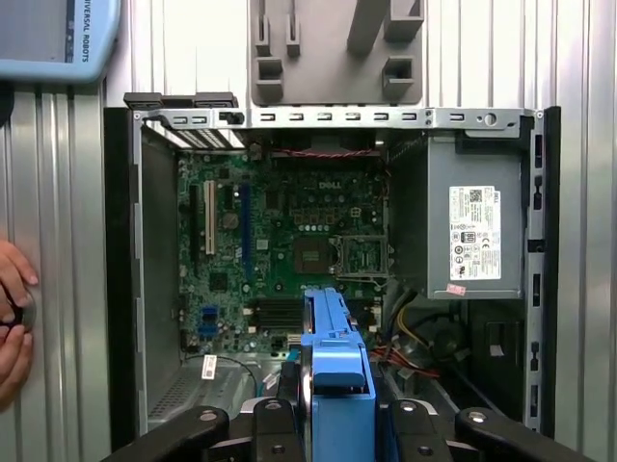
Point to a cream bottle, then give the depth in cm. I don't see any cream bottle in this image.
